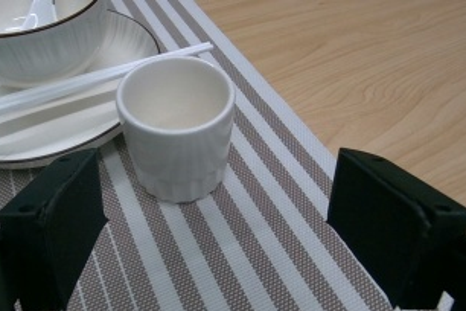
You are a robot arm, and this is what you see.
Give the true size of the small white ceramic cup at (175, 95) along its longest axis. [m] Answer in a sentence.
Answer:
The true length of the small white ceramic cup at (175, 95), not its pixel size, is 0.087 m.
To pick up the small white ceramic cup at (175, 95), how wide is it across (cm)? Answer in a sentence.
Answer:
The physical width of the small white ceramic cup at (175, 95) comes out to 5.6 cm.
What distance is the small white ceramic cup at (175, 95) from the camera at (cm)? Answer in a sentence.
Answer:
Looking through the camera, the small white ceramic cup at (175, 95) is about 21.1 cm away.
